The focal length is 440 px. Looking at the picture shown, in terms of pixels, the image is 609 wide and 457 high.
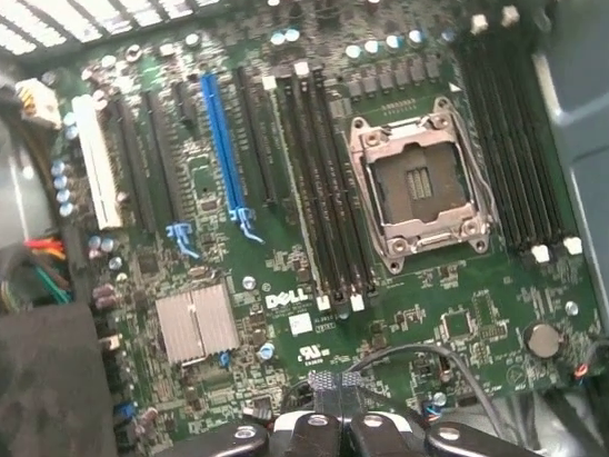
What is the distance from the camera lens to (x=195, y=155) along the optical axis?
28.9 cm

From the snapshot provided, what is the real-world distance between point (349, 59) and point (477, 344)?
0.656ft

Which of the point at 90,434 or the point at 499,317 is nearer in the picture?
the point at 90,434

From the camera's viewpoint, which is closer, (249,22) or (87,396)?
(87,396)

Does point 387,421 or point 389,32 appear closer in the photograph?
point 387,421

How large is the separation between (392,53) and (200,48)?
0.128 metres

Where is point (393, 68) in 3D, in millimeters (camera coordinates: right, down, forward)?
(58, -105, 283)

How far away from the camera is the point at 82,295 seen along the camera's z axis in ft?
0.888

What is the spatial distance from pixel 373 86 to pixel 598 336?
0.696 feet

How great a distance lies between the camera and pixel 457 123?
276 mm

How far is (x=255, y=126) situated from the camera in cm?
27.9

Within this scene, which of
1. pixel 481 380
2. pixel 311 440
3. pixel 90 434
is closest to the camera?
pixel 311 440

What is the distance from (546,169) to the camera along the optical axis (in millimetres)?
271

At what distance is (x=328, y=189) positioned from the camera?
278mm

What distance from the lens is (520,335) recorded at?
27.3 centimetres

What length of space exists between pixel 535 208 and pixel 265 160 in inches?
6.82

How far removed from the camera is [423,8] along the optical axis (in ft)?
0.932

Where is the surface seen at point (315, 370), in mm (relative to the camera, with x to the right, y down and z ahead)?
(7, 91, 280)

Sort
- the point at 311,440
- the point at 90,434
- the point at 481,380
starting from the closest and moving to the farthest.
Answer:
the point at 311,440 → the point at 90,434 → the point at 481,380

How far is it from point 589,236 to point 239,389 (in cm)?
24.0

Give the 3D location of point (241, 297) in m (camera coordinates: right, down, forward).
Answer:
(-0.040, 0.044, 0.284)

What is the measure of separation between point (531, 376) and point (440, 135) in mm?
163

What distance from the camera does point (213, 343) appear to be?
0.892ft
